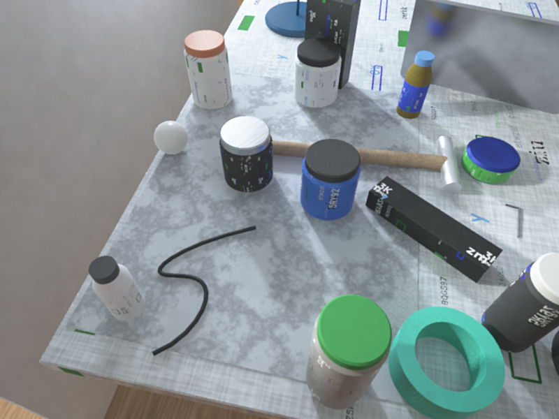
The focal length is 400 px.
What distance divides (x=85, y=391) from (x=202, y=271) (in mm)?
763

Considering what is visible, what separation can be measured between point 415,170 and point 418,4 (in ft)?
0.928

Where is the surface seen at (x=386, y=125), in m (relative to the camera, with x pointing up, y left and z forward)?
(0.159, -0.202, 0.751)

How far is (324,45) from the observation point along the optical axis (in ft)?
2.399

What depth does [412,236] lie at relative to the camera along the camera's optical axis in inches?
23.09

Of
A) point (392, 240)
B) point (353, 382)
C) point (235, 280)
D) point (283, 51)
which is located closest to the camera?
point (353, 382)

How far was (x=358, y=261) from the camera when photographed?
56.6 cm

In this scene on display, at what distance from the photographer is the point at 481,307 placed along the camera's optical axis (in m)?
0.524

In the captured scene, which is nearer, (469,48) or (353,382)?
(353,382)

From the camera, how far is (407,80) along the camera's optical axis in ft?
2.347

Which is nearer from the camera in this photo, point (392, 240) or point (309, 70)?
point (392, 240)

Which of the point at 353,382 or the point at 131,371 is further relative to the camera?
the point at 131,371

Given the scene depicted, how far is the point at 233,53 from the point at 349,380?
2.530 ft

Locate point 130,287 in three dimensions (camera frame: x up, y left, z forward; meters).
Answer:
(-0.093, 0.178, 0.475)

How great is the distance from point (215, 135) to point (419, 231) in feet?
1.293

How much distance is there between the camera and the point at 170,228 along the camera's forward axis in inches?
23.69

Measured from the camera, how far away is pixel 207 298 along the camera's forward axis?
526mm

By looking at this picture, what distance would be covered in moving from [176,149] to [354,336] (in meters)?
0.459

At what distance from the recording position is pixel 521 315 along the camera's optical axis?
0.428 m

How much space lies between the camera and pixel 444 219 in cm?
56.7

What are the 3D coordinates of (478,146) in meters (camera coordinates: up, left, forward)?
(0.104, -0.331, 0.665)

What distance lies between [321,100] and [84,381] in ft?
3.071

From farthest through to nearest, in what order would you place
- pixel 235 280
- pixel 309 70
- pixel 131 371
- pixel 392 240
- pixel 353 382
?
1. pixel 309 70
2. pixel 392 240
3. pixel 235 280
4. pixel 131 371
5. pixel 353 382
